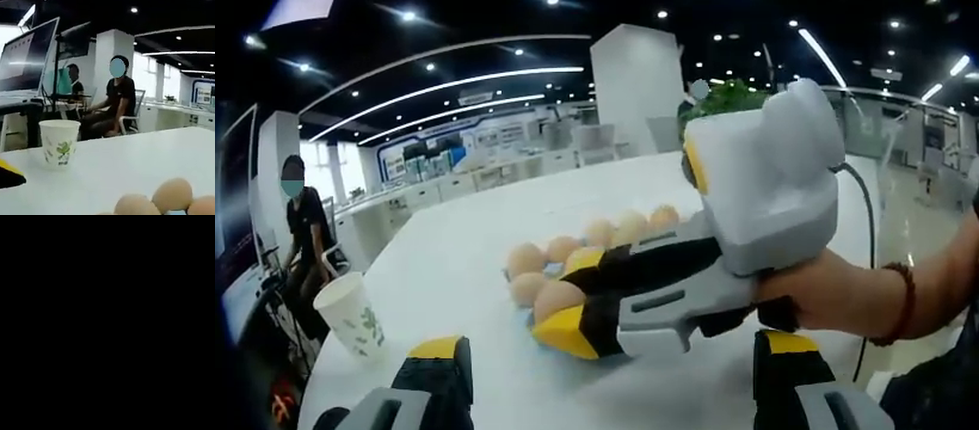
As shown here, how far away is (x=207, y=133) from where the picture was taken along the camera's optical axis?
803 millimetres

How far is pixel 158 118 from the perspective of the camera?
3103 mm

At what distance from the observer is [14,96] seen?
1.579ft

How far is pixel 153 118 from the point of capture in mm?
3125

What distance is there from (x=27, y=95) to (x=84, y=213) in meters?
0.372

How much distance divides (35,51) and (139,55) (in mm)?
5489

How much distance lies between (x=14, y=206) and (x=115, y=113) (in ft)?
5.940

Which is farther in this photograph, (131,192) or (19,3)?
(19,3)

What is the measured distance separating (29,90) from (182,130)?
72.0 centimetres

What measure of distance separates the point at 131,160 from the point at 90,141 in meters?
0.160

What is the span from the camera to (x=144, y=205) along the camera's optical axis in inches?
5.04

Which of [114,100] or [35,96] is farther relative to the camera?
[114,100]

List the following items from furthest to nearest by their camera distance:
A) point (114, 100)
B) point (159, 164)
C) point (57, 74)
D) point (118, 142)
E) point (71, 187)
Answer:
point (114, 100) → point (57, 74) → point (118, 142) → point (159, 164) → point (71, 187)

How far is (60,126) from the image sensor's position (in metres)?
0.282

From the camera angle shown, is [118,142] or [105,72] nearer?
[118,142]

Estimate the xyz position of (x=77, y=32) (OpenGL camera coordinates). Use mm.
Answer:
(-274, 740, -1623)

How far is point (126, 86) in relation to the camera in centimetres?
190.2

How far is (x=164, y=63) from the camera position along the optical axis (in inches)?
225.47

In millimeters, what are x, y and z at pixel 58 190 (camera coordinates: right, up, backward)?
(-69, -114, -225)

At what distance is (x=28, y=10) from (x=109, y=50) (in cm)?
216.1

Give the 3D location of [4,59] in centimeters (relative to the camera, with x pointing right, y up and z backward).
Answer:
(-39.8, 20.8, -61.5)

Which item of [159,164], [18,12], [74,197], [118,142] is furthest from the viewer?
[18,12]

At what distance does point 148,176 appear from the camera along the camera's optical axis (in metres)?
0.297
